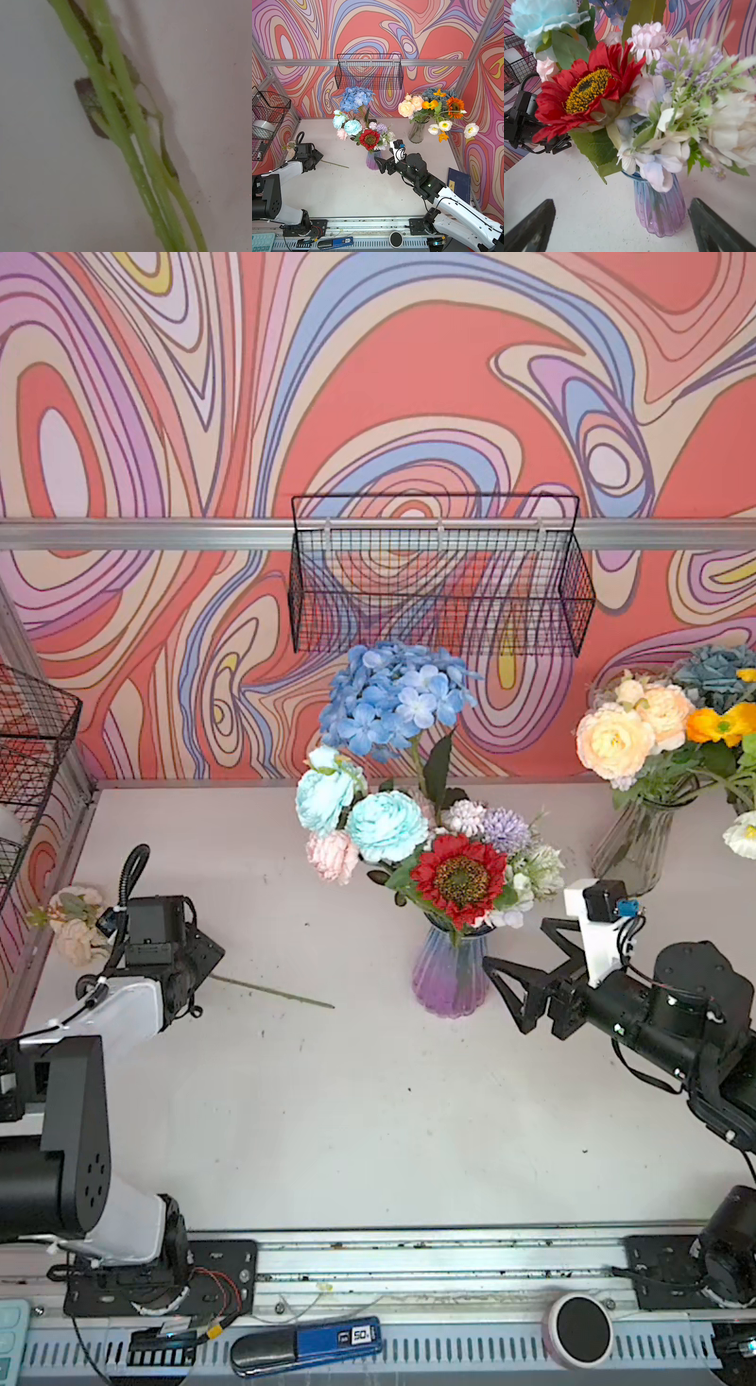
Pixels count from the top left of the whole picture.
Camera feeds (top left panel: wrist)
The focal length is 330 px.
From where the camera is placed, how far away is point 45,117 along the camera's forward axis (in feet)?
0.418

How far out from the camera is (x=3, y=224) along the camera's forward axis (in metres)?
0.120

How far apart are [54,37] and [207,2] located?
0.060 metres

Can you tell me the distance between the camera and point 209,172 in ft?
0.426

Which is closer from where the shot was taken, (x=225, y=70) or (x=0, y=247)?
(x=0, y=247)

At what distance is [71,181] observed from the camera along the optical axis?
0.408 feet

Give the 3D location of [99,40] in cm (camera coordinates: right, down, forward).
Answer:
(-0.7, -2.5, 12.3)

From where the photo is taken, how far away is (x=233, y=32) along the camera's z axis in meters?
0.142

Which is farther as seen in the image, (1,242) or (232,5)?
(232,5)

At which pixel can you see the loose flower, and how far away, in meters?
(166,218), 0.118 meters

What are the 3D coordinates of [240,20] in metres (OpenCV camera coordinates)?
(0.049, -0.043, 0.144)

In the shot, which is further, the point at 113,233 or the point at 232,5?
the point at 232,5

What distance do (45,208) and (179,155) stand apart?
48 millimetres

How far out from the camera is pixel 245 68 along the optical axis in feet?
0.460

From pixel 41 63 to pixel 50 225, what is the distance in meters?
0.050

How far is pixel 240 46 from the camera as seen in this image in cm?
14.2

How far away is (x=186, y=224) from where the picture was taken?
125 millimetres
